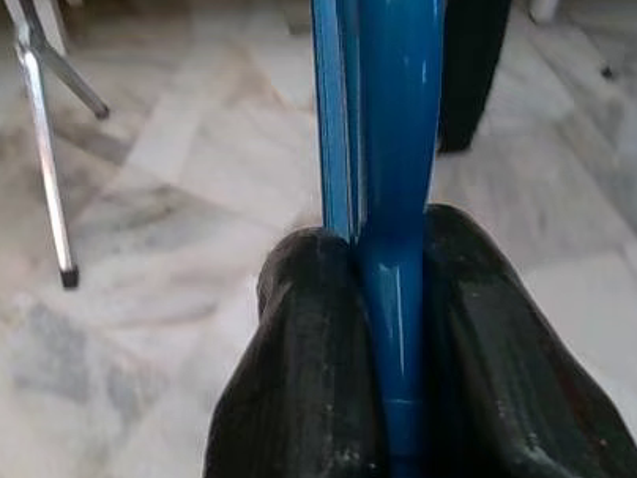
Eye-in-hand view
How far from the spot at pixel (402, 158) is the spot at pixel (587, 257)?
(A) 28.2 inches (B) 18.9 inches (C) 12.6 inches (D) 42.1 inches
D
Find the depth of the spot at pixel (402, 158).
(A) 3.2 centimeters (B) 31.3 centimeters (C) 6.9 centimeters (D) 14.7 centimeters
C
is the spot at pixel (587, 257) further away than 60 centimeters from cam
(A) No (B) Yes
B
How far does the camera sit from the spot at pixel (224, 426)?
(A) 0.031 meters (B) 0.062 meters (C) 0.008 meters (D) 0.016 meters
B
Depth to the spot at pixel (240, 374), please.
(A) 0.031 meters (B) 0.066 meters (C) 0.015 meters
B
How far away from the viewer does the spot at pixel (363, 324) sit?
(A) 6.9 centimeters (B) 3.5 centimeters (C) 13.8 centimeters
A
